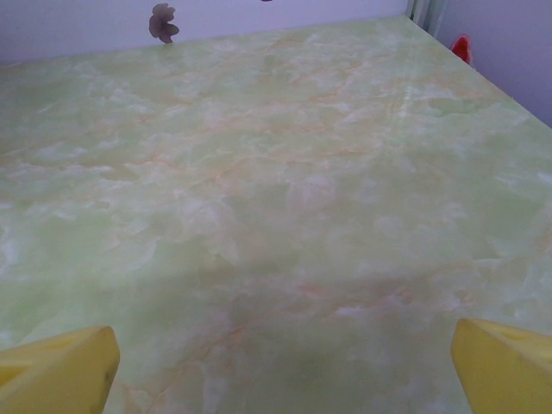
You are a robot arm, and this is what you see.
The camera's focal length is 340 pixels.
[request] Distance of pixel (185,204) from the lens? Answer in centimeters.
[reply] Close to 22.2 cm.
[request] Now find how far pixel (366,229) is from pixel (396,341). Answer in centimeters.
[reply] About 6.7 cm apart.
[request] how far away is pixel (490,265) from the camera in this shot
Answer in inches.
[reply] 7.3 in, roughly.
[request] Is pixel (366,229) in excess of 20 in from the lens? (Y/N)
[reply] N
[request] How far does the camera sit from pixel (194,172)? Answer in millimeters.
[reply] Looks like 243 mm.
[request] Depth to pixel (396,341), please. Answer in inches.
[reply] 6.3 in from the camera.
